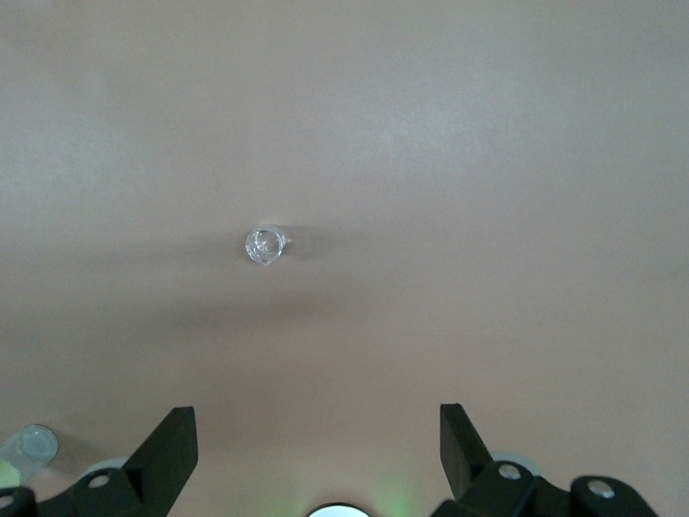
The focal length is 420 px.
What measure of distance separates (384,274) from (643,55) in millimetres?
471

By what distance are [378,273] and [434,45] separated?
0.33 m

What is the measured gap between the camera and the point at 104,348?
0.67 meters

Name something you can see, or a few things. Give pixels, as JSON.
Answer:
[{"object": "small clear glass", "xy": [265, 245]}]

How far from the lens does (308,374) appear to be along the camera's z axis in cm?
67.7

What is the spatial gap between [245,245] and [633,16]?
0.63 meters

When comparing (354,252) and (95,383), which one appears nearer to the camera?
(354,252)

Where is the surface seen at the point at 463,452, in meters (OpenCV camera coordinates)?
(0.034, 0.056, 0.120)

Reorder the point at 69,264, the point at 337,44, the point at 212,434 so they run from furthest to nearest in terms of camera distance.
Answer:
the point at 212,434
the point at 69,264
the point at 337,44

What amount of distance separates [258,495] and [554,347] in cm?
56.1

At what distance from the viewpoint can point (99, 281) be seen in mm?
652

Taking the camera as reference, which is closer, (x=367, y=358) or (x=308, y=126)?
(x=308, y=126)

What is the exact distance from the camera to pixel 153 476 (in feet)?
0.38

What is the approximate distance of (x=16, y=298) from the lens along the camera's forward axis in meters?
0.66

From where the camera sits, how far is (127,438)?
706 millimetres

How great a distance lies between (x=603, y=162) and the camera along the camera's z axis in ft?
1.97

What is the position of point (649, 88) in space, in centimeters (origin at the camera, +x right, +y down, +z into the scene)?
(42.5, -24.1, 58.0)

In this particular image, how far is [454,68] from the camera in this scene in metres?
0.58
